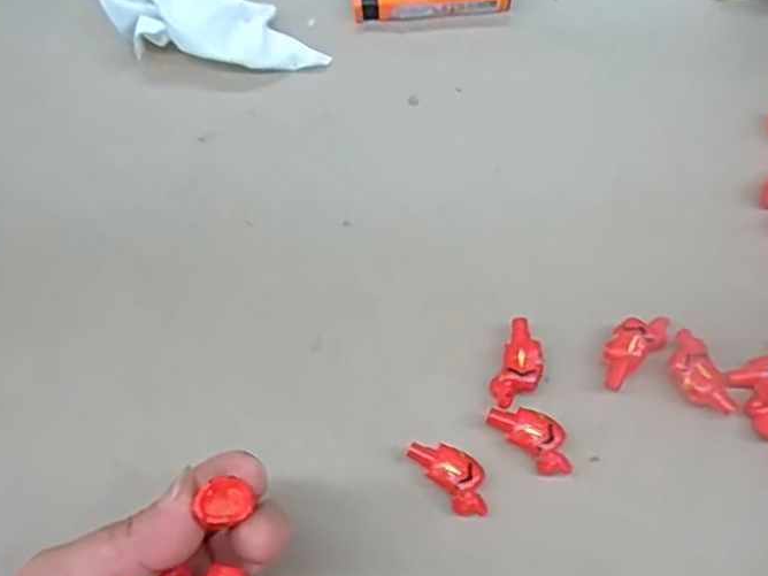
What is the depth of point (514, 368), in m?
0.317
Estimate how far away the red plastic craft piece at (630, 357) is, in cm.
32.4
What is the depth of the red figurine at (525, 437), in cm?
31.3
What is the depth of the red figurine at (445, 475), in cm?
30.7
